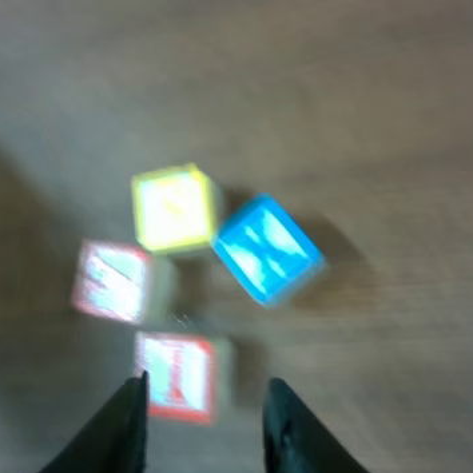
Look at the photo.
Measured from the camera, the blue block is 16.0 cm away.
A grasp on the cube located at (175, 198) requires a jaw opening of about 3.6 cm.
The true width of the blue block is 3.0 cm.
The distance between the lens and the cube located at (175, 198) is 17.5 cm.
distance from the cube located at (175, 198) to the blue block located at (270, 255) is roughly 4.5 cm
